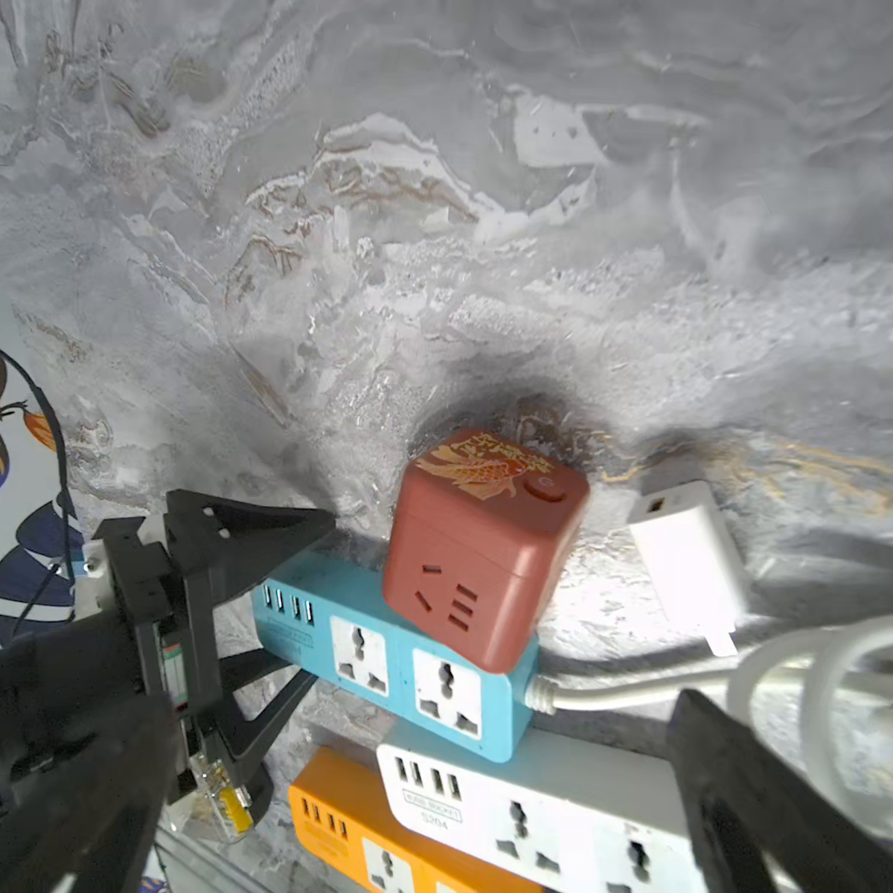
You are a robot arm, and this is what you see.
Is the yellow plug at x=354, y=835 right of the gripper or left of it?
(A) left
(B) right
A
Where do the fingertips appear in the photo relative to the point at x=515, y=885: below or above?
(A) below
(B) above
B
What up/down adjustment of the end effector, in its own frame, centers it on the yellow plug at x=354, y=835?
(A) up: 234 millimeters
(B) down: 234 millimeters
B
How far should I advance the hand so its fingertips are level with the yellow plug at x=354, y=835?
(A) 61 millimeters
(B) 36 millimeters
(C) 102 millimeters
C
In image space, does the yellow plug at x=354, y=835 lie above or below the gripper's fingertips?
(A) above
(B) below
B
